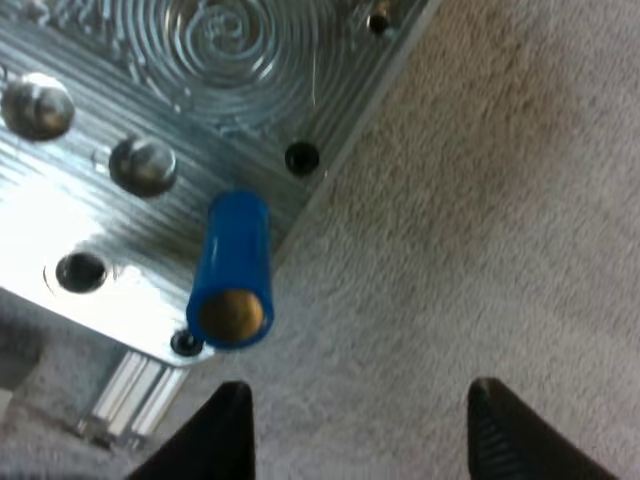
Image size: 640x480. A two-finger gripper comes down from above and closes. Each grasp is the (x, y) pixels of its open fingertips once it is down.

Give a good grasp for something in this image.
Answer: [[151, 231], [306, 279]]

